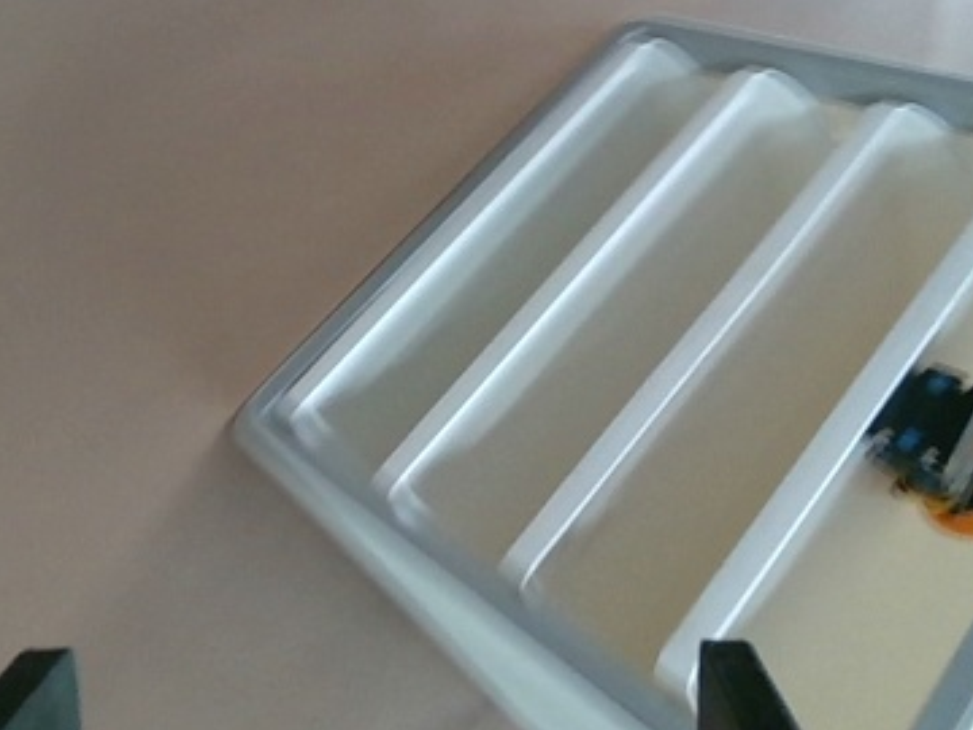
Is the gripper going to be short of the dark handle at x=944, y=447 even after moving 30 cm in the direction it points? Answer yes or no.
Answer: no
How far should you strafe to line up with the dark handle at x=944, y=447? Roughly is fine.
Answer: Should be 17 cm to the right.
